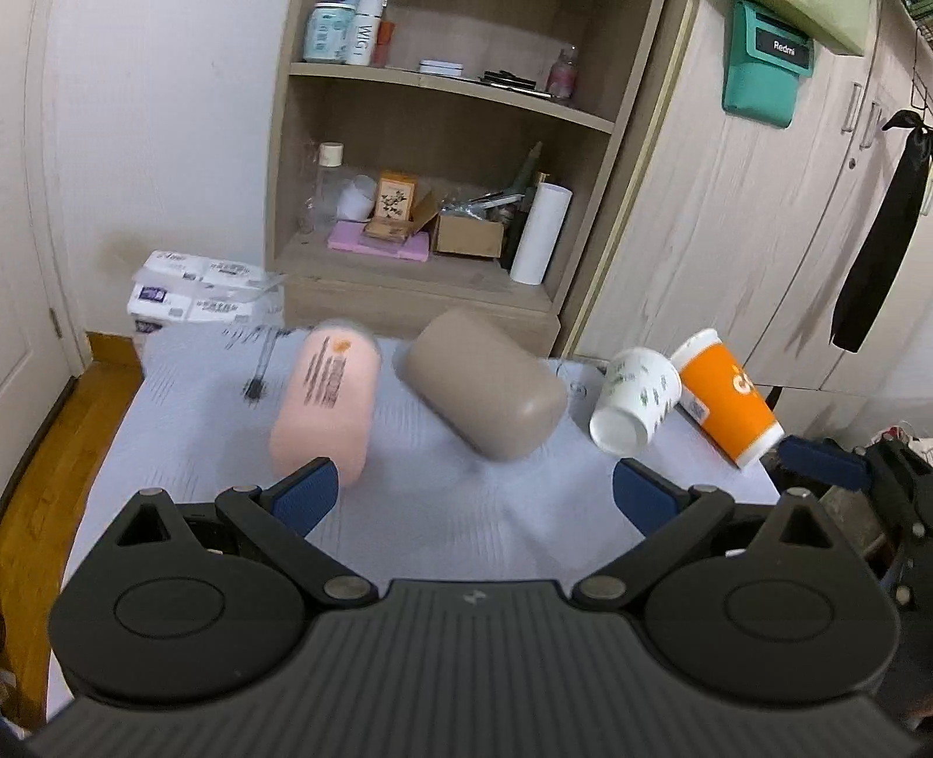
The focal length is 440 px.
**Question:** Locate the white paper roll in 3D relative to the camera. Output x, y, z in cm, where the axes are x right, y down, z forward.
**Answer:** [11.5, -20.9, 69.3]

